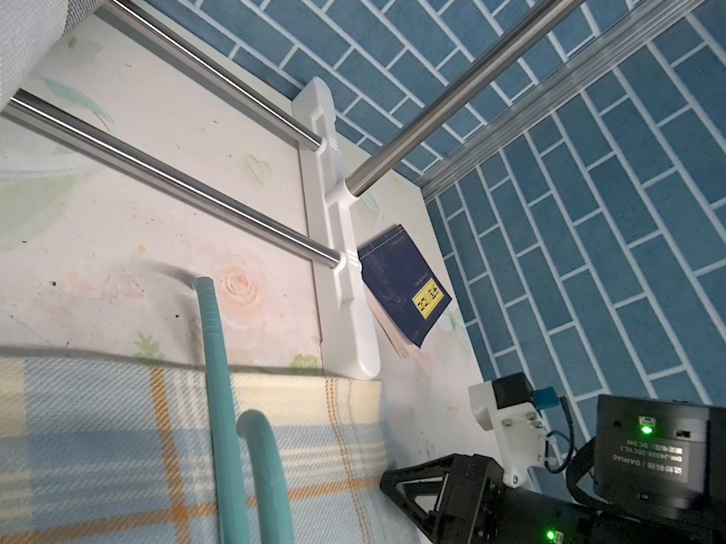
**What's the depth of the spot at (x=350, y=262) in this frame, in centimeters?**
42.6 cm

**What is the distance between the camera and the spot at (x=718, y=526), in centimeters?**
22.4 cm

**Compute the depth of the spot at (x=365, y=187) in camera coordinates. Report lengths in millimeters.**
455 mm

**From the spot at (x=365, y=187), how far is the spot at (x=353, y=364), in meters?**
0.180 m

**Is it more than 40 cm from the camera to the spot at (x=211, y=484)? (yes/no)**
no

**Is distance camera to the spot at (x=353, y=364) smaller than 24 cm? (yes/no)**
no

